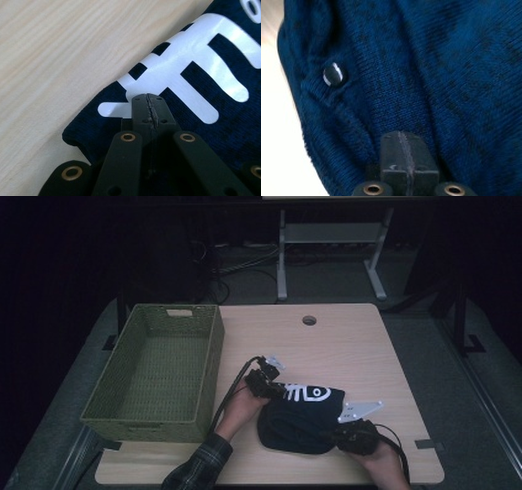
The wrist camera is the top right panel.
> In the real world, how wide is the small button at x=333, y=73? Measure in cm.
Close to 1.3cm.
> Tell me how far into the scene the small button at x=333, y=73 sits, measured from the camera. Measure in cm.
14.9cm, roughly.
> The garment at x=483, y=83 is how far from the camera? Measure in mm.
120mm from the camera.
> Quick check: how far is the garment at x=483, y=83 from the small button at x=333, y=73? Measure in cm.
That's roughly 8.6cm.
